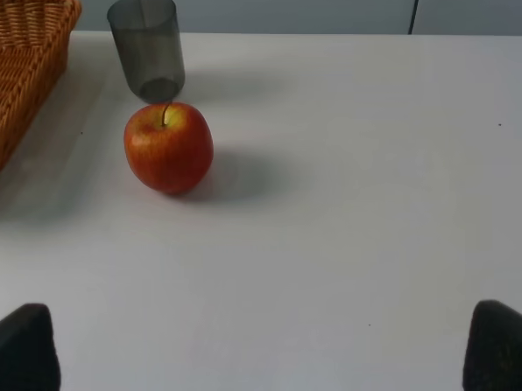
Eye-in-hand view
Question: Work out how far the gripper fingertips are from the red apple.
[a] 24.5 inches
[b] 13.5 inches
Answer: [b] 13.5 inches

